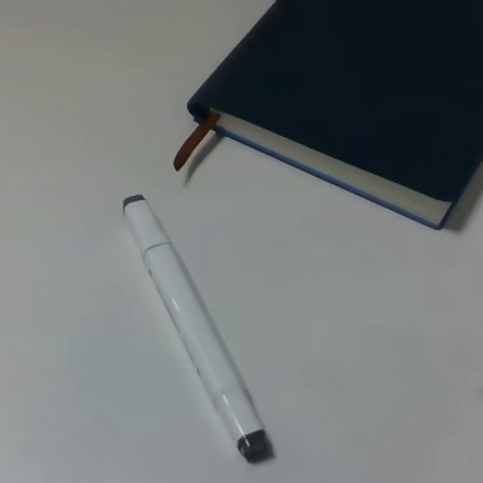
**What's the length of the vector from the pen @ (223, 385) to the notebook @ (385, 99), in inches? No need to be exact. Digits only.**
8

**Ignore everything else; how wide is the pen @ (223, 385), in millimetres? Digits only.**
17

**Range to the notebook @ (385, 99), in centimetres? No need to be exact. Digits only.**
48

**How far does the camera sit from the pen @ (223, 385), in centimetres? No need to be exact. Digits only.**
40

